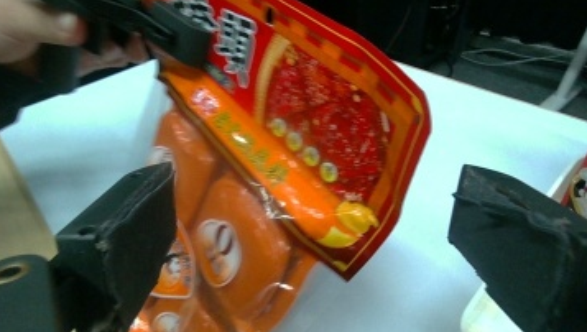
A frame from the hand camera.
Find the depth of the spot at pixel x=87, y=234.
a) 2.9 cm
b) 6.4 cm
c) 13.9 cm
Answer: b
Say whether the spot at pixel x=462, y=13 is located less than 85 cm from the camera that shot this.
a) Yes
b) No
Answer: b
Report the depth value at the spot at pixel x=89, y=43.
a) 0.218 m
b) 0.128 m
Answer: a
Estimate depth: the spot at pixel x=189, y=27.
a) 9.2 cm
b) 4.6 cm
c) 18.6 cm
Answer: c
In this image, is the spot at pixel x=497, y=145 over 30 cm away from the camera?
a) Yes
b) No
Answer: a
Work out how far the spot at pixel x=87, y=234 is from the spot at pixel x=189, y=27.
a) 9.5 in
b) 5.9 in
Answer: b
